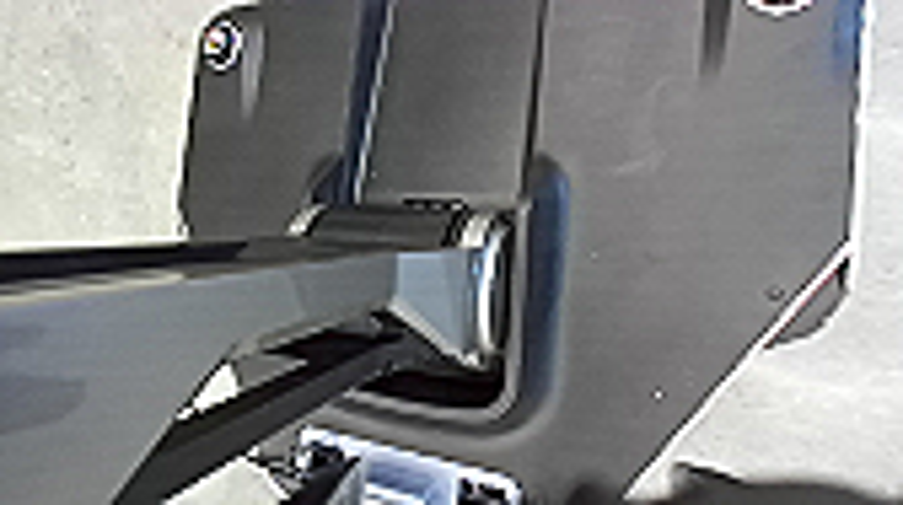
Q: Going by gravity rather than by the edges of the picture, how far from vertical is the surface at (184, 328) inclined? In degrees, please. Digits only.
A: 3
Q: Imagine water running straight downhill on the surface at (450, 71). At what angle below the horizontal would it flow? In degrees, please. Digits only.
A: 12
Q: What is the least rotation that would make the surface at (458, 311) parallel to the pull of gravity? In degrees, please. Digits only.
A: 9
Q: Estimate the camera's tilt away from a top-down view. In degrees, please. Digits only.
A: 22
